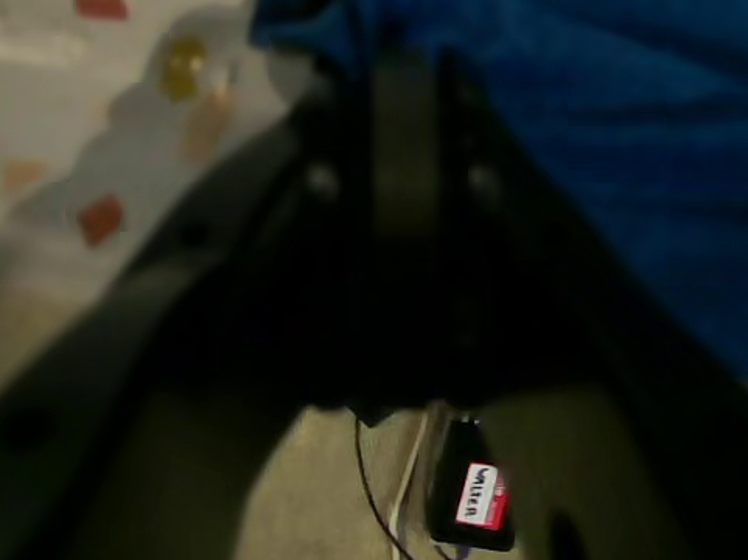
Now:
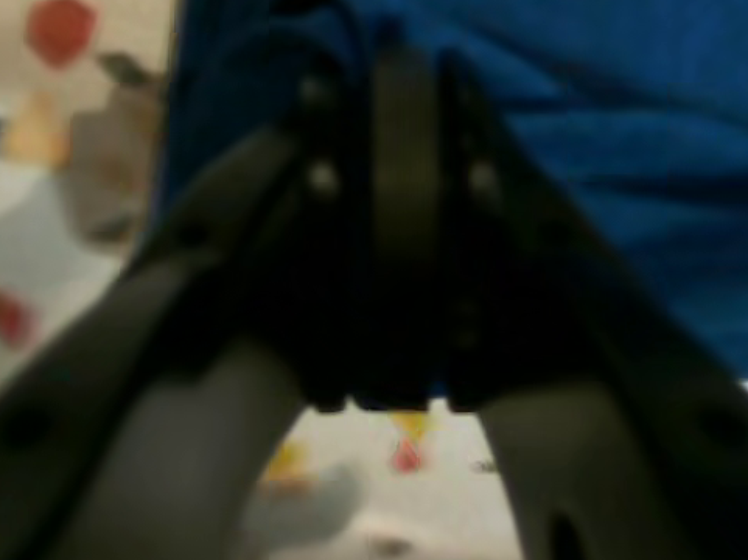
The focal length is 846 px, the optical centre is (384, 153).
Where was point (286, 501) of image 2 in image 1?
hidden
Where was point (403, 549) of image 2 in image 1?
hidden
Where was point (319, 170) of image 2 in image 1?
on the gripper
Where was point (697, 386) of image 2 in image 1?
on the gripper
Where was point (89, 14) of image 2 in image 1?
out of view
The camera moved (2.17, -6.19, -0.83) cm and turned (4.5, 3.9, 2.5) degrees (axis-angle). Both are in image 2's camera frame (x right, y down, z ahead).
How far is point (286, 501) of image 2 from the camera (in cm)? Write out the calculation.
Match in image 1: hidden, so can't triangulate
Depth by eye ≈ 18.8 cm
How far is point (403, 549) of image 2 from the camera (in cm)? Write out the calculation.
Match in image 1: hidden, so can't triangulate
Depth by eye ≈ 19.4 cm
